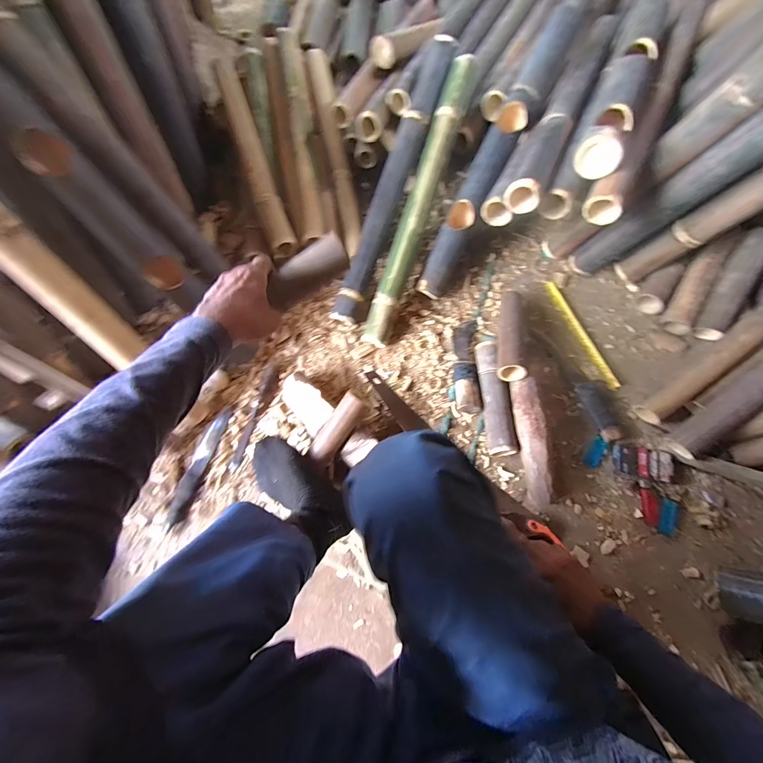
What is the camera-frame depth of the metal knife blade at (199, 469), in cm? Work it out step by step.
Opposite edges: (226, 409), (168, 531)
Actual size across the line of sight ≈ 28.7 cm
Size in pixels = √((226 - 168)² + (531 - 409)²) = 135 px
Focal length ≈ 330 px
Depth = focal length × actual size / size in pixels = 330 × 28.7 / 135 = 70.2 cm
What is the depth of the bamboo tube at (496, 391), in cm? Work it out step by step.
Opposite edges: (484, 341), (504, 455)
Actual size across the line of sight ≈ 25.0 cm
Size in pixels = √((504 - 484)² + (455 - 341)²) = 116 px
Depth = focal length × actual size / size in pixels = 330 × 25.0 / 116 = 71.1 cm
